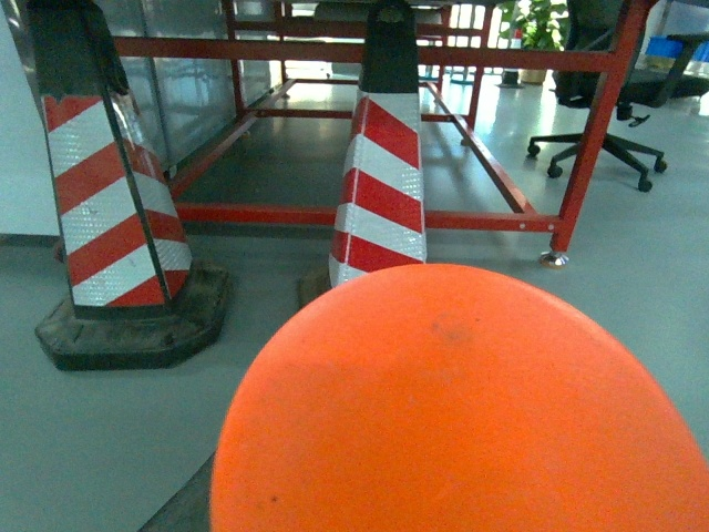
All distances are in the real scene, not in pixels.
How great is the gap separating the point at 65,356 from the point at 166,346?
0.188 m

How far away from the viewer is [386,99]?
80.1 centimetres

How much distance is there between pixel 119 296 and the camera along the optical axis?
0.891 m

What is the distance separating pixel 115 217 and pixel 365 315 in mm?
877

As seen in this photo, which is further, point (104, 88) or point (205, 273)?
point (205, 273)

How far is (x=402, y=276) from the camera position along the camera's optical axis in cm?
10.0

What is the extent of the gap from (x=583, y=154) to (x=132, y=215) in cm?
105.4

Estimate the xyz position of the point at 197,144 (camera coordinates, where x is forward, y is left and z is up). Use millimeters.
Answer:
(1924, 707, 560)

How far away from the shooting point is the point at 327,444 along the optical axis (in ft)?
0.227

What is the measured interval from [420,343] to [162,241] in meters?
0.918

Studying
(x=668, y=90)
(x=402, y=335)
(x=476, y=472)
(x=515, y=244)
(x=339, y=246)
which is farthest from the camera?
(x=668, y=90)

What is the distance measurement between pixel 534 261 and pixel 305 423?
136.5cm

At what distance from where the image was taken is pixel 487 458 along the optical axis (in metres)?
0.065

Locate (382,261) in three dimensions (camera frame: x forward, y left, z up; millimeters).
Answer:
(921, -43, 27)

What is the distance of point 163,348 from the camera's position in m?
0.879

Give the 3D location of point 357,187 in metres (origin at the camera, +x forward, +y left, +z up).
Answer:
(0.858, 0.009, 0.166)

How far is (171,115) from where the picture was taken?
5.452 feet

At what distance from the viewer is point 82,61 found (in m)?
0.726

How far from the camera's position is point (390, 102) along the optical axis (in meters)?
0.804

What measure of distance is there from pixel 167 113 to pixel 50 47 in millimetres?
975

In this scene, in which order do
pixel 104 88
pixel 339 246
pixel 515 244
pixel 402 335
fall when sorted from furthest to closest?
pixel 515 244, pixel 339 246, pixel 104 88, pixel 402 335

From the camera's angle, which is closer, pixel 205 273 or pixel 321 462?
pixel 321 462

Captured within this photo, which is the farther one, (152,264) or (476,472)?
(152,264)
